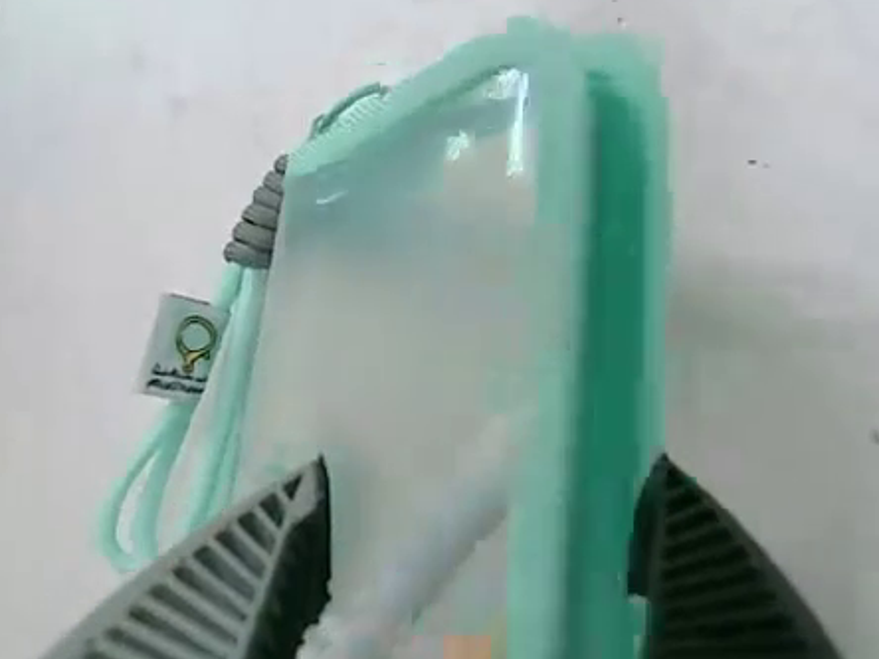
The small tag near [189, 329] is approximately 2 cm in width.
In the real world, the longest dimension of the small tag near [189, 329] is about 3 cm.
